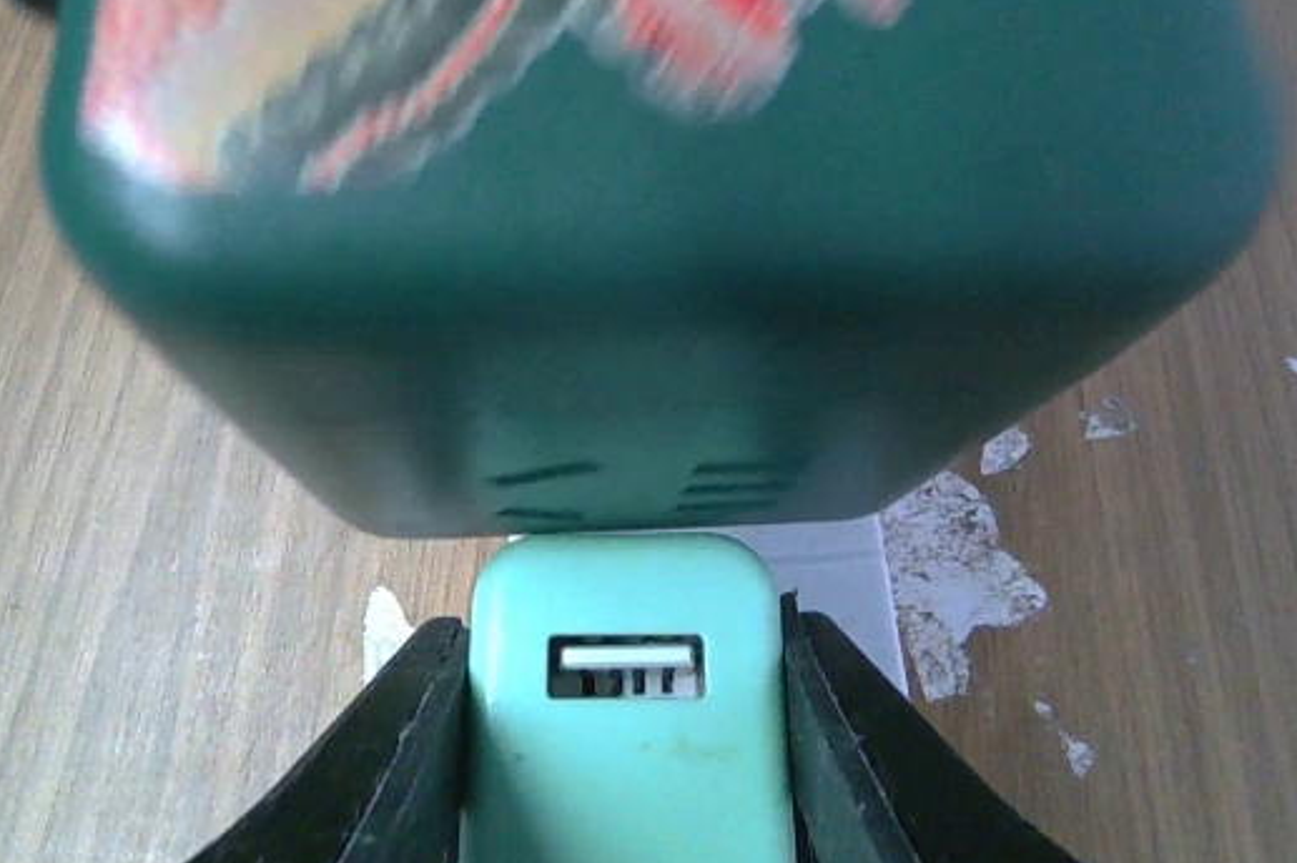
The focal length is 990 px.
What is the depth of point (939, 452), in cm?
6.6
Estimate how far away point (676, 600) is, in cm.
7.9
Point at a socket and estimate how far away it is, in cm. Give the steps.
Pixel: (628, 783)
Edges: (470, 733), (786, 733)
Apparent span = 786 - 470 = 316 px
Actual span ≈ 2.5 cm
Distance = focal length * actual span / apparent span = 990 * 2.5 / 316 = 7.8 cm
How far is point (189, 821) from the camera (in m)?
0.141
